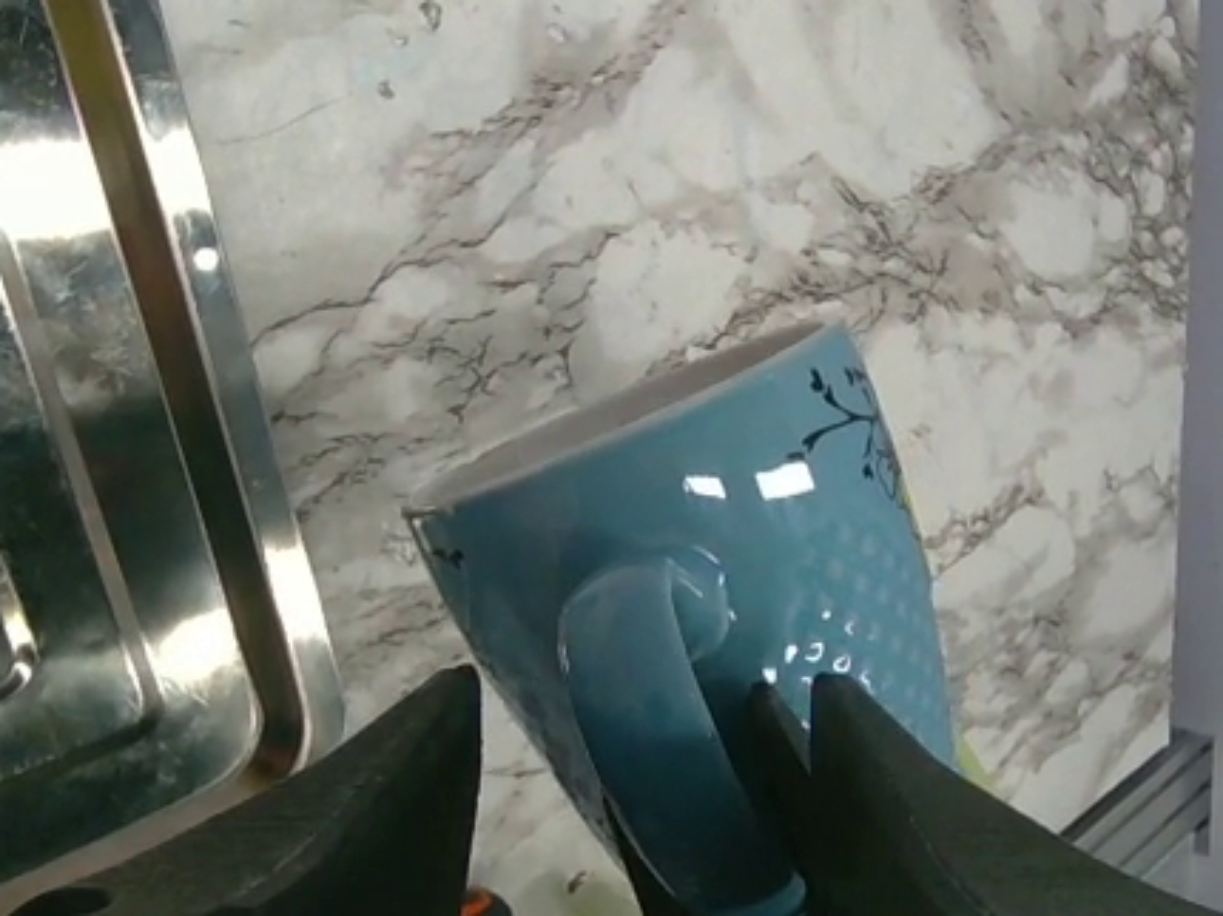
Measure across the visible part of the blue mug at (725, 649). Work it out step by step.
Physical size ≈ 6.8 cm
Edge pixels: (530, 734), (924, 564)
Apparent size = √((924 - 530)² + (734 - 564)²) = 429 px
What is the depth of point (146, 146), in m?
0.25
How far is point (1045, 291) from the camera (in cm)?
52.3
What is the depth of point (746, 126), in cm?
38.0
